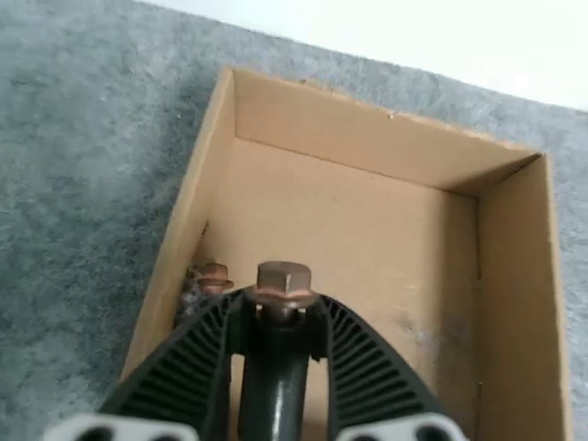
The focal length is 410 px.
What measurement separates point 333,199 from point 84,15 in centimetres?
17.0

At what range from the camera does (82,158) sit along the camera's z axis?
19.9 centimetres

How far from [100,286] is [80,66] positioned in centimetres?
11.8

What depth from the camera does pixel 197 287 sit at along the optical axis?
17.2 cm

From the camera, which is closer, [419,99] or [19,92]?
[19,92]

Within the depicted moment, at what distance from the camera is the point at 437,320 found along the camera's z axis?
7.95 inches

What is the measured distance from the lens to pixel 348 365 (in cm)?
9.4

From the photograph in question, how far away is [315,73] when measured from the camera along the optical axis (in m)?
0.24

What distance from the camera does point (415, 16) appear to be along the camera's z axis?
225 mm

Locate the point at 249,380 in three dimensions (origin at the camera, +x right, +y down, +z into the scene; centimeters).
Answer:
(-1.5, 4.2, 10.9)

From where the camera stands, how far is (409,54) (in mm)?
248

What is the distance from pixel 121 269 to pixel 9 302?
0.146 feet

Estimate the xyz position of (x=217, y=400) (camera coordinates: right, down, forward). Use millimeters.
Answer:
(-18, 36, 84)

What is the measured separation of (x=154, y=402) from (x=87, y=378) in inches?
4.29

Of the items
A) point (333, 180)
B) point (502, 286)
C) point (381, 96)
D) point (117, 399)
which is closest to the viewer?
point (117, 399)

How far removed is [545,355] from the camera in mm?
156

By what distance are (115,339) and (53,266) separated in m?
0.04

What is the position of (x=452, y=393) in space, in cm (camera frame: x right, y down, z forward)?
(6.7, 7.8, 19.0)

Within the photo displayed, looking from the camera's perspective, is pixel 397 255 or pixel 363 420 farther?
pixel 397 255

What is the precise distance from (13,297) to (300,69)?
7.21 inches

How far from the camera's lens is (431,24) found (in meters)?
0.23

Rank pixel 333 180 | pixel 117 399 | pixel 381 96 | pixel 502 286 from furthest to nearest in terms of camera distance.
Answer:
1. pixel 381 96
2. pixel 333 180
3. pixel 502 286
4. pixel 117 399

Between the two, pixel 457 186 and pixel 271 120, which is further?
pixel 457 186
